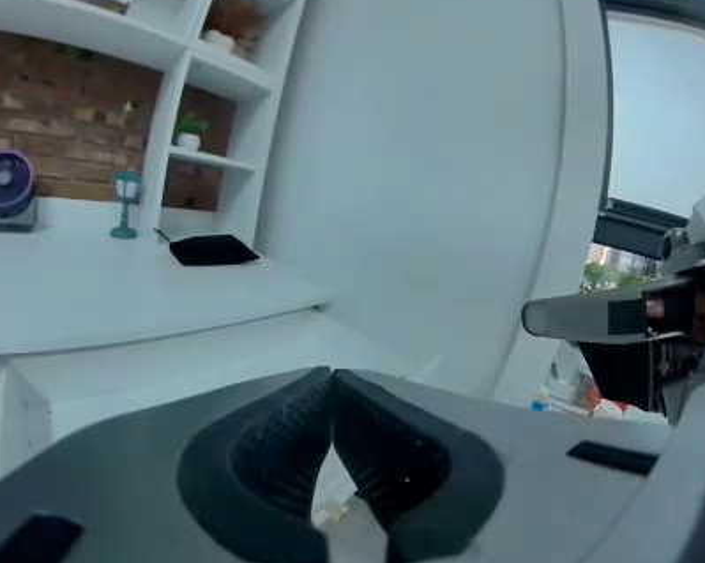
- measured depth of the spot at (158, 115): 51.9 centimeters
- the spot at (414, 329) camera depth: 71.0 centimeters
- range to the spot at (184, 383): 38.2 centimeters
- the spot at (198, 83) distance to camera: 59.5 centimeters
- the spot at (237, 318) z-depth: 41.2 centimeters
